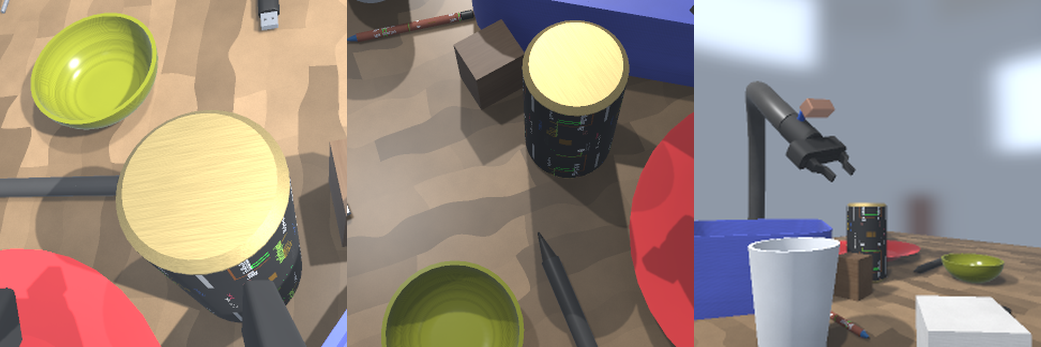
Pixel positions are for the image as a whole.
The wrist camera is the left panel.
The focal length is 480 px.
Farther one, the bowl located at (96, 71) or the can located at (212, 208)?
The bowl.

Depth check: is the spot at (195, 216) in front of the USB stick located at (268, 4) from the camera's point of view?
Yes.

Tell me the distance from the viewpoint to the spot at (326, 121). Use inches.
About 12.0 in.

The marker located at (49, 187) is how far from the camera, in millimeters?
About 326 mm.

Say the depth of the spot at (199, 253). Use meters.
About 0.162 m.

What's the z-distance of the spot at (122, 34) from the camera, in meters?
About 0.361 m.

